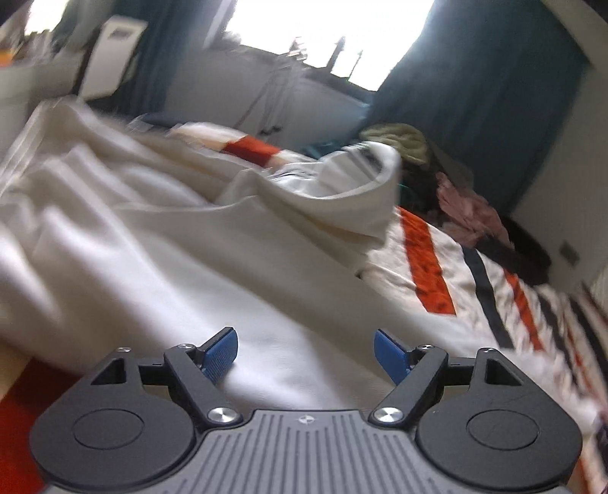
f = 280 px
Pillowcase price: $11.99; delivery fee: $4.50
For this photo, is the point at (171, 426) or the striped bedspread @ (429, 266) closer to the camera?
point at (171, 426)
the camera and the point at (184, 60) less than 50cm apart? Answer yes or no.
No
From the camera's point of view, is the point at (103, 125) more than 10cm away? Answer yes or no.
Yes
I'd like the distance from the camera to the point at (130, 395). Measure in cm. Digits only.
6.0
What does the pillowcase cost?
$11.99
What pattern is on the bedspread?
orange and black stripes on white
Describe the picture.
A black and grey gripper with blue pads faces a rumpled white sheet on a bed, with a window, dark blue curtains and a heap of cloth behind.
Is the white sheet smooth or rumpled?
rumpled
